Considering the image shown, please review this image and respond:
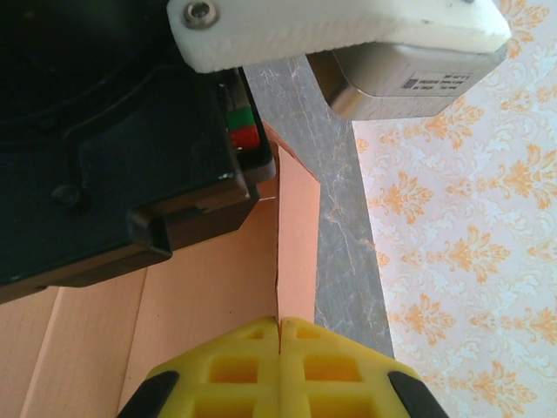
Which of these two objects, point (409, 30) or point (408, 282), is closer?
point (409, 30)

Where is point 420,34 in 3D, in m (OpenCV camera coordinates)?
(0.026, -0.033, 0.064)

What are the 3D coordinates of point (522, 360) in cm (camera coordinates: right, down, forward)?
(24.0, 15.4, 33.6)

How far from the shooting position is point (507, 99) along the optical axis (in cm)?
32.2

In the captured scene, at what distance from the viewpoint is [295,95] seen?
313mm

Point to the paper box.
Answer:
(298, 236)

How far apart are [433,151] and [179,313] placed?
0.328m

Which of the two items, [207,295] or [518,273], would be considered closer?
[207,295]

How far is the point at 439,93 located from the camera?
85 mm

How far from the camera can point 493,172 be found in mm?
335

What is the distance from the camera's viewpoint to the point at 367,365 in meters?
0.067

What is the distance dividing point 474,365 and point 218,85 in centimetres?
41.9

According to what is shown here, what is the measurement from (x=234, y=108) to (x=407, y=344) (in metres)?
0.416

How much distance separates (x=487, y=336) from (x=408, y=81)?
37.3cm

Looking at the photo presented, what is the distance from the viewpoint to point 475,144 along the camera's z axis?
1.121ft

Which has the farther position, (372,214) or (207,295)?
(372,214)

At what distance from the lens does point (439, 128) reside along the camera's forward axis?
36.0cm

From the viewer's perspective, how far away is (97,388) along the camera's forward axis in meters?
0.138
